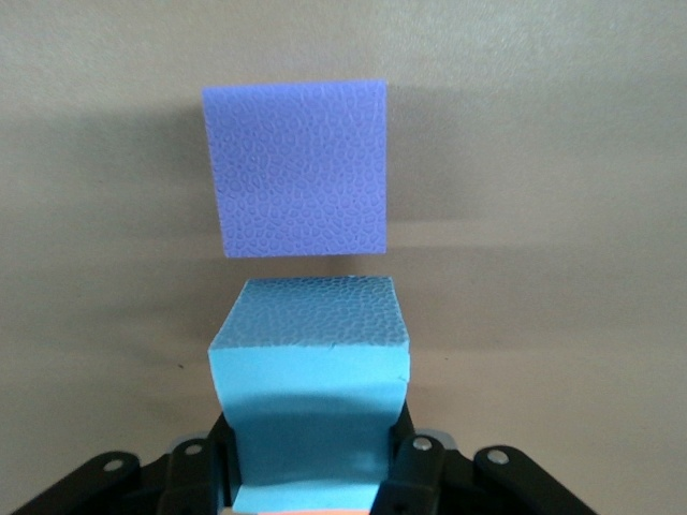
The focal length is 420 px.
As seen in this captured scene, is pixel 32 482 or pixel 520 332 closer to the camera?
pixel 520 332

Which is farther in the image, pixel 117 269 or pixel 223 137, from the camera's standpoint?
pixel 117 269

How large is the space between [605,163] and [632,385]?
142 millimetres

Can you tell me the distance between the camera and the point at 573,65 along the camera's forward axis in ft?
0.612

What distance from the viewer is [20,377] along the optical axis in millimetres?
259

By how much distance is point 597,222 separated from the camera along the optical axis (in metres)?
0.214

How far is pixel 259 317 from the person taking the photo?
0.144 meters

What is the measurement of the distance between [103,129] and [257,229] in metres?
0.110

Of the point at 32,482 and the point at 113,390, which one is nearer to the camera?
the point at 113,390

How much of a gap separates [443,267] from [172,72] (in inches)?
6.50

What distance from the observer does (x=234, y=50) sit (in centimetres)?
18.7

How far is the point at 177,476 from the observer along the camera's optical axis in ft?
0.335

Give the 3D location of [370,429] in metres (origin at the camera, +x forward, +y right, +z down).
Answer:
(0.131, 0.008, 0.054)

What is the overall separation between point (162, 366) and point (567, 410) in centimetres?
25.4

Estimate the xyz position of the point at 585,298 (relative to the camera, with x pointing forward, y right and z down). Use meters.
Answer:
(0.231, 0.134, 0.022)

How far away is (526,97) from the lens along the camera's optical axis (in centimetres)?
19.2

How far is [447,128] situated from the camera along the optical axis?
198mm
